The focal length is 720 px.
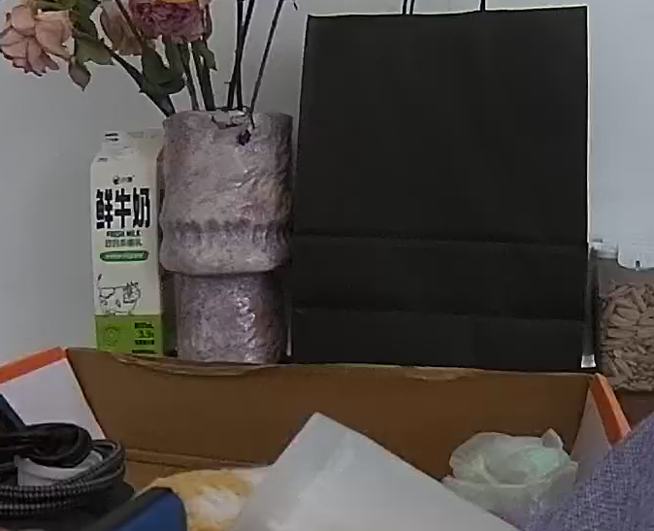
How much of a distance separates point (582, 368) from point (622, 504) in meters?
0.407

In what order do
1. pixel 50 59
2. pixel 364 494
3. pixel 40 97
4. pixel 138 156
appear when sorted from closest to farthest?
pixel 364 494
pixel 50 59
pixel 138 156
pixel 40 97

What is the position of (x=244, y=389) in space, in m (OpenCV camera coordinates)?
(-0.049, 0.071, 0.412)

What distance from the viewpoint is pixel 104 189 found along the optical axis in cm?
70.3

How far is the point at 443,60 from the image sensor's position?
0.601 meters

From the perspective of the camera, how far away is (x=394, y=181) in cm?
61.4

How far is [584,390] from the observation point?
0.358 meters

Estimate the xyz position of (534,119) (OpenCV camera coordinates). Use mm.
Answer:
(167, -121, 567)

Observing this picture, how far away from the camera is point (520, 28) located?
57.0cm

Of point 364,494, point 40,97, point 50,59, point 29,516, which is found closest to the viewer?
point 364,494

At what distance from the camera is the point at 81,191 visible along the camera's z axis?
2.708 ft

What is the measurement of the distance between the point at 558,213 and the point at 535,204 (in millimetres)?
21

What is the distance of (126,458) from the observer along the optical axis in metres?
0.434

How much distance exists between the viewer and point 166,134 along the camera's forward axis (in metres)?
0.670

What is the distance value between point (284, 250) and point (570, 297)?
0.263m

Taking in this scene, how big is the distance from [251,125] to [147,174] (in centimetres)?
13.2

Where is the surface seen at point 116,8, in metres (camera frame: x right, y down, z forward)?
(-0.217, -0.260, 0.679)

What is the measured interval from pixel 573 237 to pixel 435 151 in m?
0.137

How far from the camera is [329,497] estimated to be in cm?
18.3

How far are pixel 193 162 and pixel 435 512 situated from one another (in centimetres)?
50.5

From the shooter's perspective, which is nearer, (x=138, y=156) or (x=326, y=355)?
(x=326, y=355)

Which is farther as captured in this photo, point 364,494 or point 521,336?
point 521,336
